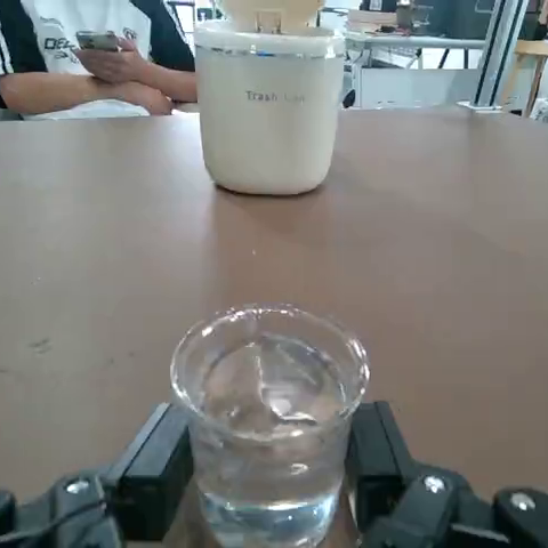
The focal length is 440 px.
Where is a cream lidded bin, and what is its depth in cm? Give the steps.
Pixel: (268, 106)
Opposite edges: (269, 33), (269, 193)
Size in the image = 193 − 33 = 160 px
Physical size ≈ 13.2 cm
Distance = focal length × physical size / size in the image = 440 × 13.2 / 160 = 36.3 cm
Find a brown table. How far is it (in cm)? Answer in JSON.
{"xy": [481, 264], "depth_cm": 33.5}
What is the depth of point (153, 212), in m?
0.376
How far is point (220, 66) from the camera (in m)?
0.350
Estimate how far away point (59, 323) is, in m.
0.250
